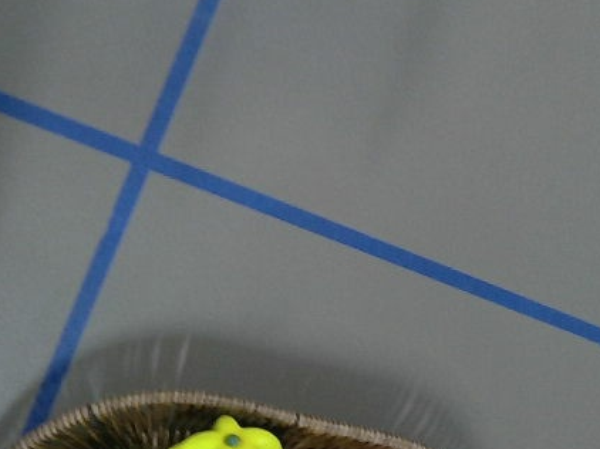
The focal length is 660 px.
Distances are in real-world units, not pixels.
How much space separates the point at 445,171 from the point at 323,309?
11.0 centimetres

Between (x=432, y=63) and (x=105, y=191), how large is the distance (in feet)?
0.66

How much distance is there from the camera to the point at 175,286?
36.2 cm

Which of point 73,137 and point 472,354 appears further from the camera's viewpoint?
point 472,354

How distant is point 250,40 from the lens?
36.4 centimetres

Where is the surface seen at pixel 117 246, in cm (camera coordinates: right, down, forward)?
(-9.9, 1.2, 35.0)

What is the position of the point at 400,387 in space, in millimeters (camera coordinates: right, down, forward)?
(62, 101, 408)

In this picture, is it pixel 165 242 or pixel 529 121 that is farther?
pixel 529 121

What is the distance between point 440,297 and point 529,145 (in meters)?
0.11

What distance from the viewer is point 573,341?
0.44 meters

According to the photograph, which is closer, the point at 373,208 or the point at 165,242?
the point at 165,242

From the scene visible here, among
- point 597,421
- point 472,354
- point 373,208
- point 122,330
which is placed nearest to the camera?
point 122,330

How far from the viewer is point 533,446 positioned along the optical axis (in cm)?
43.7

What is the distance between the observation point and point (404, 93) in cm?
39.1

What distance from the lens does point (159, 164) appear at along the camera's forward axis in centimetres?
35.3

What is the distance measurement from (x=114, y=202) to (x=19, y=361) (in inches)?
3.97

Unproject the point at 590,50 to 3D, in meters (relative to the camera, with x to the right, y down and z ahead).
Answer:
(0.176, -0.106, 0.423)

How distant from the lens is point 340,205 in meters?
0.39

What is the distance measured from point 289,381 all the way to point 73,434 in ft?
0.42

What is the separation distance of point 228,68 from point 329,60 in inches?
2.28

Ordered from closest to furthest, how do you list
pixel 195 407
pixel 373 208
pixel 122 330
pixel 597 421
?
pixel 195 407 < pixel 122 330 < pixel 373 208 < pixel 597 421

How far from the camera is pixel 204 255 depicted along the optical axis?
36.5 cm

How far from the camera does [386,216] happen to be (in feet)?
1.29
